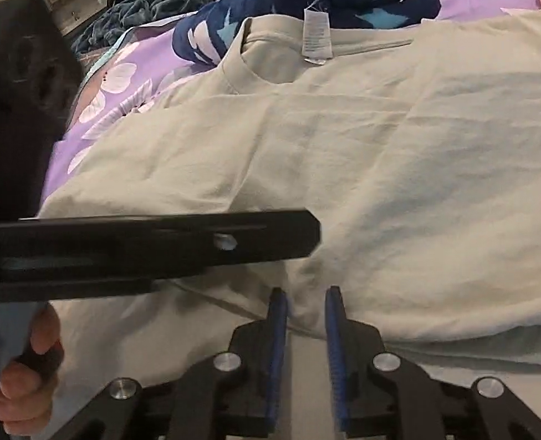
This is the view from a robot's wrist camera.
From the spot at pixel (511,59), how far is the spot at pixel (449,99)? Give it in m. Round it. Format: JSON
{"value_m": 0.06}
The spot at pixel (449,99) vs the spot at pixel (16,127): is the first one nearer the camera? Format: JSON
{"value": false}
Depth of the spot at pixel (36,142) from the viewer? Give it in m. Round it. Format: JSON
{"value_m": 0.10}
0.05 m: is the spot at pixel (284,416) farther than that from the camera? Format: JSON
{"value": true}
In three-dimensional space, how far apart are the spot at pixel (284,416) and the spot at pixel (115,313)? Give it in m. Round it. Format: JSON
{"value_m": 0.11}
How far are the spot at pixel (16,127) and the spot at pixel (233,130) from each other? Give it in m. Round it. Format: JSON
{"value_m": 0.15}
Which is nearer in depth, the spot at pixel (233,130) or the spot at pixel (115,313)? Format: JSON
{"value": "spot at pixel (115,313)"}
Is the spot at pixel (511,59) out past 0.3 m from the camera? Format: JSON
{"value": false}
